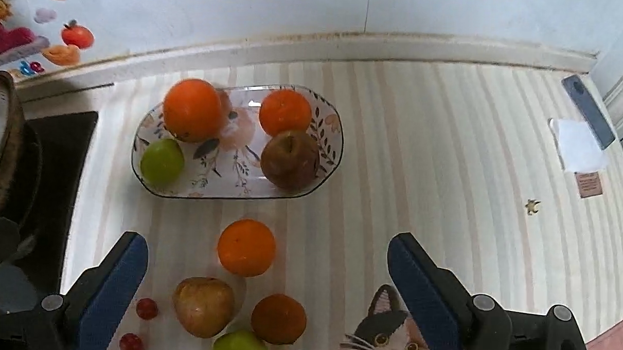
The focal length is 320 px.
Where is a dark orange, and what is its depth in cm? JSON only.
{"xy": [284, 110], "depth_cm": 37.5}
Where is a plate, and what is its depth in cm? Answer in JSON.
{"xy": [221, 166], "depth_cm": 40.7}
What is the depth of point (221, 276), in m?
0.348
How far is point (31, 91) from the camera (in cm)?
52.8
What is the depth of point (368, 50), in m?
0.449
